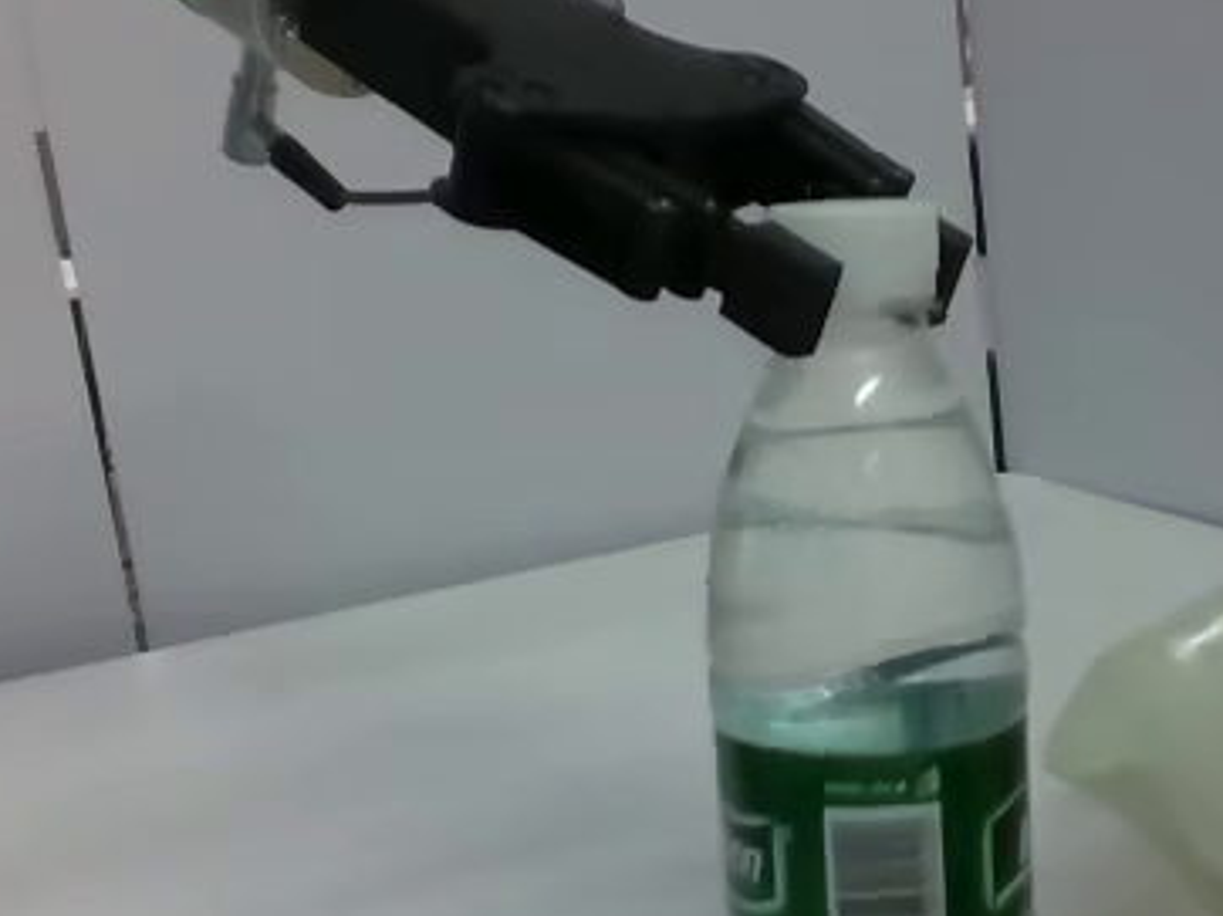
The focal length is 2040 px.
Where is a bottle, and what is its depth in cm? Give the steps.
Location: (869, 839)
Edges: (715, 696), (1025, 687)
Size in the image = √((1025 − 715)² + (696 − 687)²) = 310 px
Actual size ≈ 5.8 cm
Depth = focal length × actual size ÷ size in the image = 2040 × 5.8 ÷ 310 = 38.2 cm
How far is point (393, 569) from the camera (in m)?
0.895
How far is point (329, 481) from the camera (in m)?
0.877
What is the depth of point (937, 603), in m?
0.368
